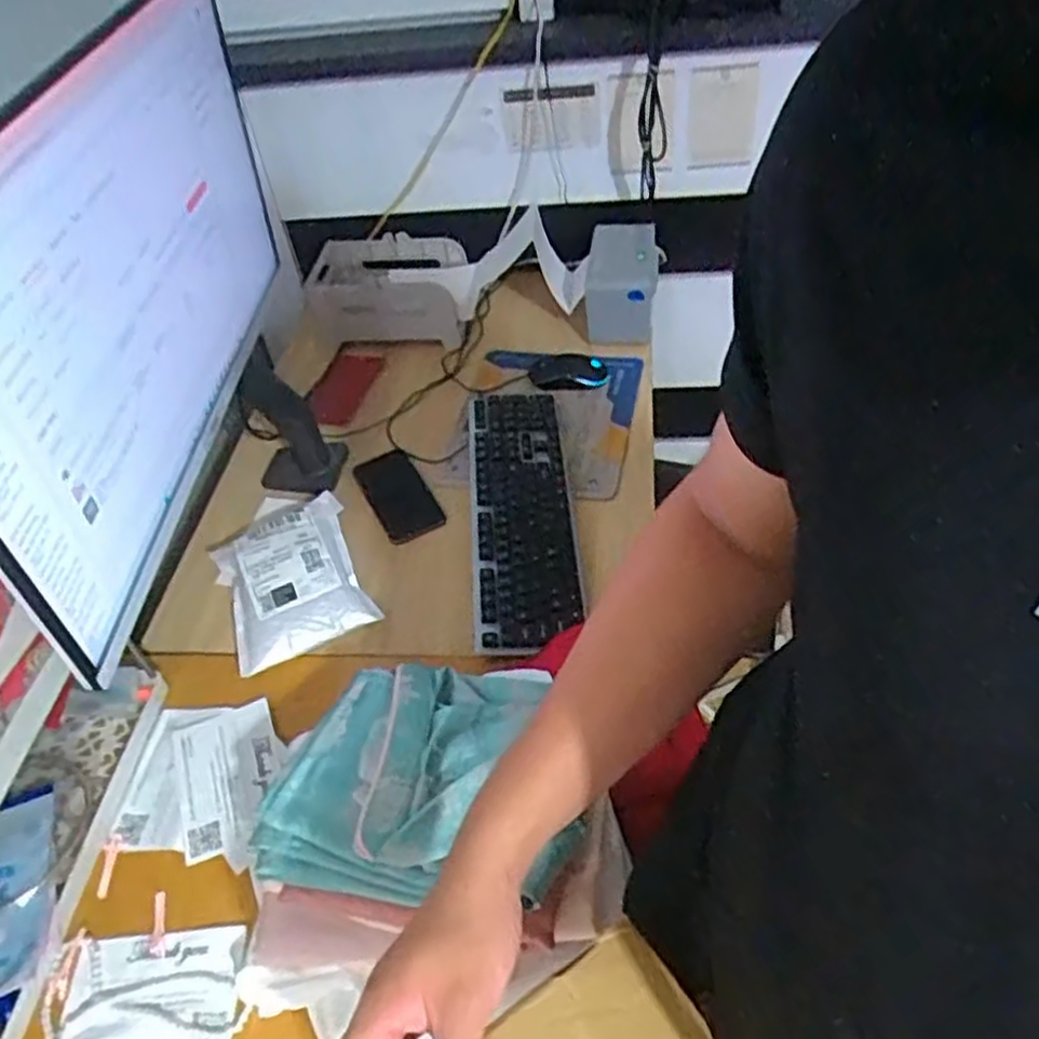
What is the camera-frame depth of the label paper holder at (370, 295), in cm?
136.6
